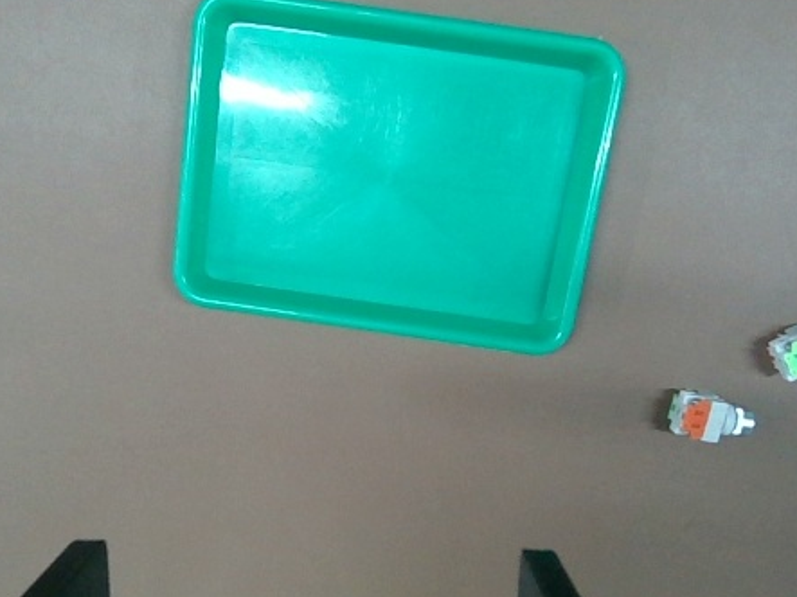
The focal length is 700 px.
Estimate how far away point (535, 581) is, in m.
0.14
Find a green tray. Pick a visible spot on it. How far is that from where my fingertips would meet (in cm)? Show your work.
Where the fingertips would meet: at (314, 589), depth ≈ 16.4 cm
Green tray: at (398, 169), depth ≈ 57.9 cm
Forward = object depth - fingertip depth = 57.9 - 16.4 = 41.5 cm
Right of the fingertips ≈ 4.4 cm
Down from the fingertips ≈ -19.2 cm
Total distance = sqrt(forward^2 + right^2 + down^2) = sqrt(41.5^2 + 4.4^2 + (-19.2)^2) = 45.9 cm
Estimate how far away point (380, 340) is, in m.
0.61
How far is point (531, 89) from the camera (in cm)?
56.1
